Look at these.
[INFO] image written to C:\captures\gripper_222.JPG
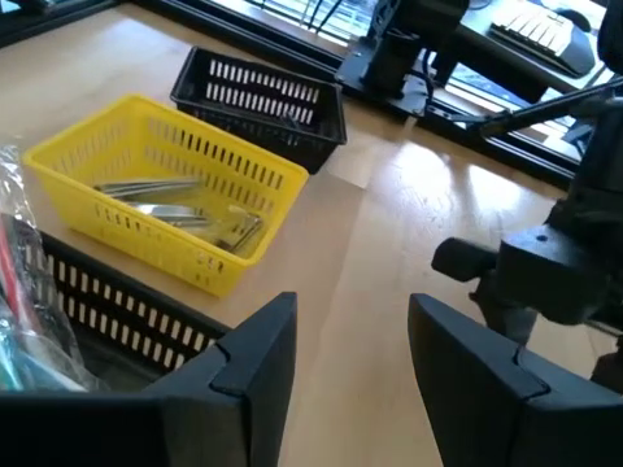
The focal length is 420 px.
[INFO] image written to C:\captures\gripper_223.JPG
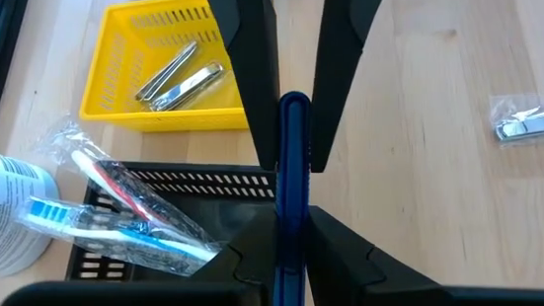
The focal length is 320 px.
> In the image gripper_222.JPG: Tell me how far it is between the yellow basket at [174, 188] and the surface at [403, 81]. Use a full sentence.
The actual distance between the yellow basket at [174, 188] and the surface at [403, 81] is close to 359 millimetres.
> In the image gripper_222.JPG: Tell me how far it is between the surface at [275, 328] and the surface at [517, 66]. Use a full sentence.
The actual distance between the surface at [275, 328] and the surface at [517, 66] is close to 812 millimetres.
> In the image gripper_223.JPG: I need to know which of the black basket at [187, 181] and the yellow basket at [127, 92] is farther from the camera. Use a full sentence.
Between the yellow basket at [127, 92] and the black basket at [187, 181], the one that lies farther from the camera is the yellow basket.
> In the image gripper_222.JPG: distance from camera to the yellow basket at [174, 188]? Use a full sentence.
Judging by eye, the yellow basket at [174, 188] is 327 millimetres from the camera.
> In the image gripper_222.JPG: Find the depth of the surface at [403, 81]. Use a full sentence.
The camera sees the surface at [403, 81] at a depth of 552 millimetres.
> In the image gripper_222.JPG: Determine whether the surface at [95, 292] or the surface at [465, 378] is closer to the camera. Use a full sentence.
The surface at [95, 292] and the surface at [465, 378] differ in depth, and the closer of them is the surface at [465, 378].
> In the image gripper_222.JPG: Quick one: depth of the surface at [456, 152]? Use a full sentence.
The camera is separated from the surface at [456, 152] by 553 millimetres.
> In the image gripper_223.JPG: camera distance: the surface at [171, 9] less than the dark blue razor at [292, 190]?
nope
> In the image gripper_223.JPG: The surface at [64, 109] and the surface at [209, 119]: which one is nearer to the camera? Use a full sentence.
Of the surface at [64, 109] and the surface at [209, 119], the camera is closer to the surface at [209, 119].
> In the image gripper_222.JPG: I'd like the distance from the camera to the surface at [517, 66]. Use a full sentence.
The surface at [517, 66] appears at a camera distance of 735 millimetres.
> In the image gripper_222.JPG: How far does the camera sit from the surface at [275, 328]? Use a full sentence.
The distance from the camera to the surface at [275, 328] comes out to 82 millimetres.
